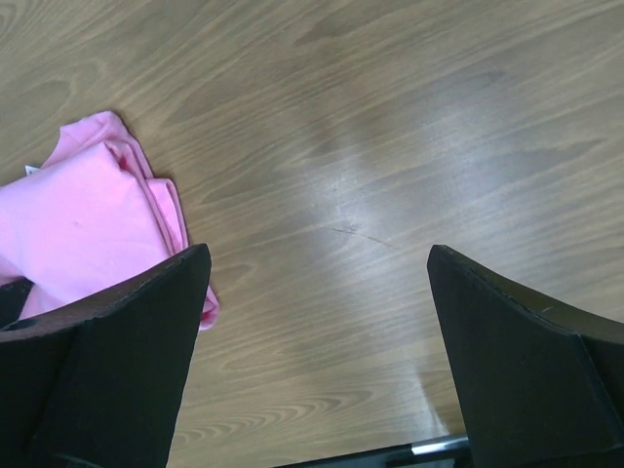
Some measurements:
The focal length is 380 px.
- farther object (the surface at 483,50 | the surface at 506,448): The surface at 483,50
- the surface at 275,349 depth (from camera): 37.8 cm
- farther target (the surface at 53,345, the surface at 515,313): The surface at 515,313
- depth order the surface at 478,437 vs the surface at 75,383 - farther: The surface at 478,437
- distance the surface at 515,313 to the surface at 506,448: 3.8 cm
